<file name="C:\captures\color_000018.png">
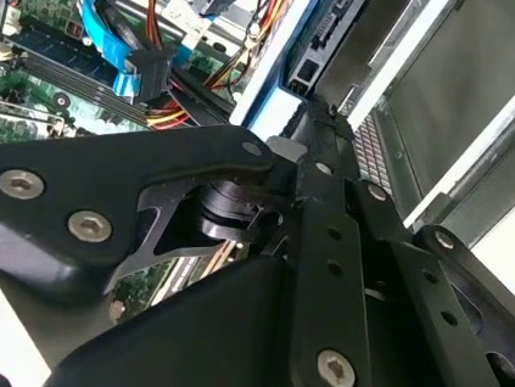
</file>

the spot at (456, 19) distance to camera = 272 mm
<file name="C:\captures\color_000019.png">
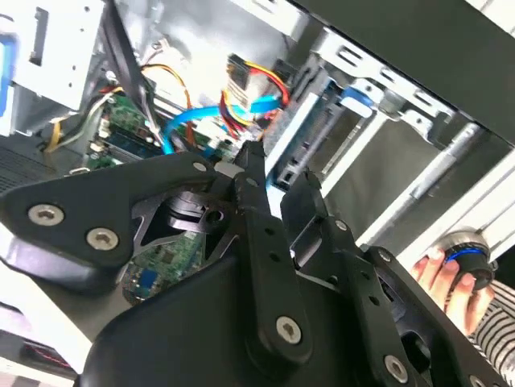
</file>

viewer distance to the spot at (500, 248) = 434 mm
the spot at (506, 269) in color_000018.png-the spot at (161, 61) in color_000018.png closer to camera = the spot at (161, 61) in color_000018.png
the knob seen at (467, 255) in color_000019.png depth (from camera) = 400 mm
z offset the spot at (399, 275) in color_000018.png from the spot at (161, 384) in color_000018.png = 31 mm
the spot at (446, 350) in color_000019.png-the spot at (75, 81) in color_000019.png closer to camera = the spot at (446, 350) in color_000019.png
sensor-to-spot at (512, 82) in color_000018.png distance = 196 mm
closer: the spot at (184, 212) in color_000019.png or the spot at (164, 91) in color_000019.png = the spot at (184, 212) in color_000019.png
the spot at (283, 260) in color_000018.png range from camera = 89 mm
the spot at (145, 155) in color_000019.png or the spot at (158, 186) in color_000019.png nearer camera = the spot at (158, 186) in color_000019.png
